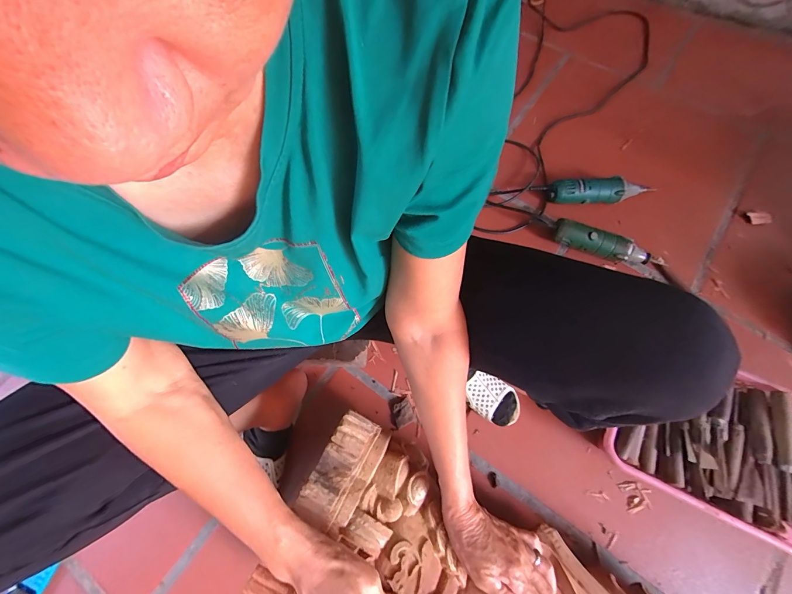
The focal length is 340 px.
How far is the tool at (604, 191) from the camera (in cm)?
73.4
